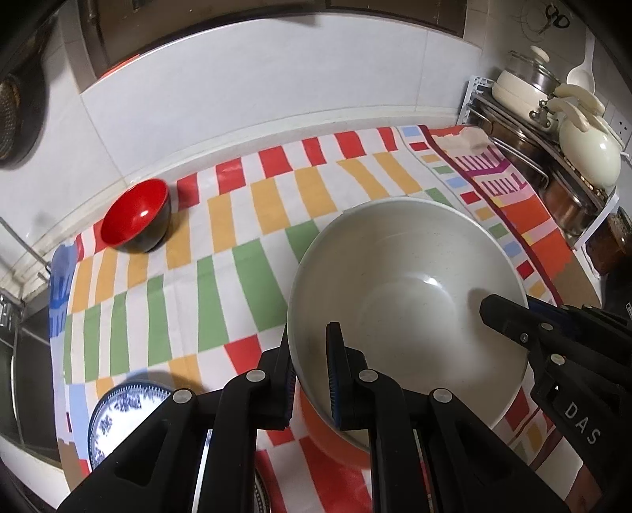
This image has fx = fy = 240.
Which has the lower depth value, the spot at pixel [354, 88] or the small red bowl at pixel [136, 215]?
the small red bowl at pixel [136, 215]

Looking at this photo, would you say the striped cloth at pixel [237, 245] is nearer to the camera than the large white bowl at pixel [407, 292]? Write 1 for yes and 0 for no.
0

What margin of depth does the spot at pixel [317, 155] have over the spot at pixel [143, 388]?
18.0 centimetres

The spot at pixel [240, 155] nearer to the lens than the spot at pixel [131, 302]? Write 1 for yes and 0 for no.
0

